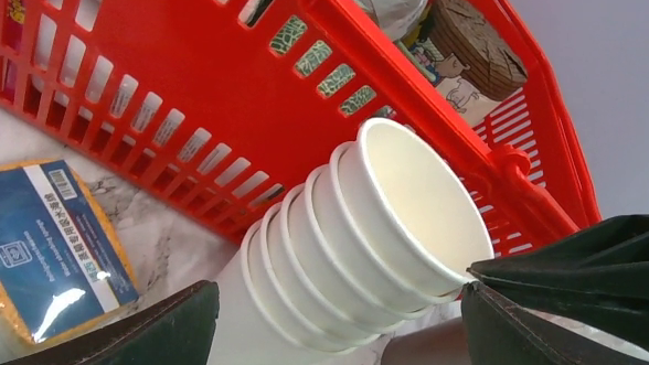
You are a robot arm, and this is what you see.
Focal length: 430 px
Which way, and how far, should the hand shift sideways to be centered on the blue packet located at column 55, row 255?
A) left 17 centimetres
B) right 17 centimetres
A)
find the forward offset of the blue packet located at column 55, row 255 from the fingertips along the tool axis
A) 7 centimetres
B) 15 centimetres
A)
